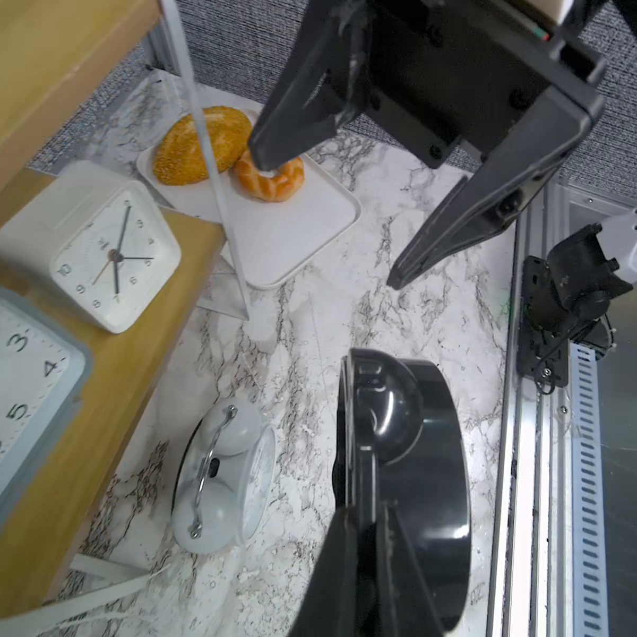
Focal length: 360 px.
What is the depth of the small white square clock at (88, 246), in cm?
21.8
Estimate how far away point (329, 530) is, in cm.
8.3
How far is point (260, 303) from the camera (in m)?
0.477
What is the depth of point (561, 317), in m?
0.471
